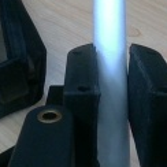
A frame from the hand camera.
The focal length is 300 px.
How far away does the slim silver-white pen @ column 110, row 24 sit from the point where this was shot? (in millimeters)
about 111 millimeters
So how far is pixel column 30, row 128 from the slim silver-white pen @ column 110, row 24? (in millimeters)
about 57 millimeters
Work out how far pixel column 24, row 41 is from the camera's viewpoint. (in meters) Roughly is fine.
about 0.20 meters
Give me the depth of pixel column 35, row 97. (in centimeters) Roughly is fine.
about 24 centimeters
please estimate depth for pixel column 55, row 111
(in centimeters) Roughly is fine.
about 8 centimeters
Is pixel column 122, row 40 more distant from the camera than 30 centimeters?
no
